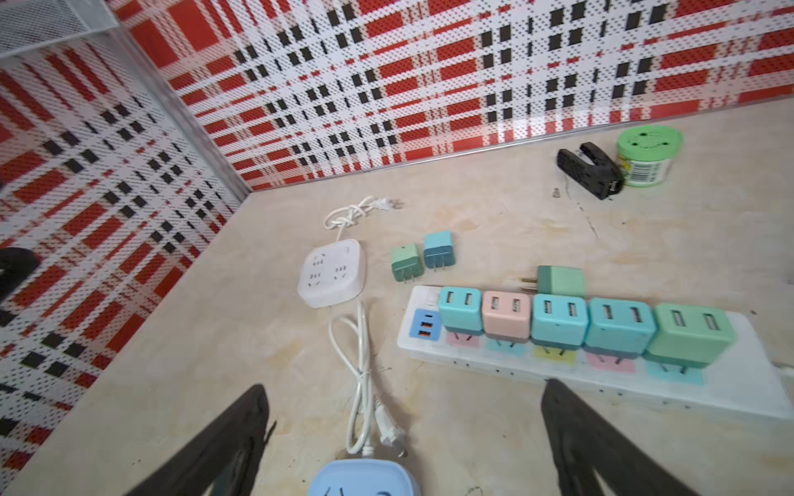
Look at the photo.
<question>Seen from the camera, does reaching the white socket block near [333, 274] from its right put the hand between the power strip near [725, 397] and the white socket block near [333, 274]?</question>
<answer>Yes.</answer>
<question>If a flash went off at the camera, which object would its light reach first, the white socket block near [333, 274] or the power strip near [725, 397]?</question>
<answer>The power strip.</answer>
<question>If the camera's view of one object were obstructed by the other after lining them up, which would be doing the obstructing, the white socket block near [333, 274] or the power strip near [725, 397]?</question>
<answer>The power strip.</answer>
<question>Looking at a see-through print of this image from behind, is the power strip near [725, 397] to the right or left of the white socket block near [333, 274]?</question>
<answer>Left.</answer>
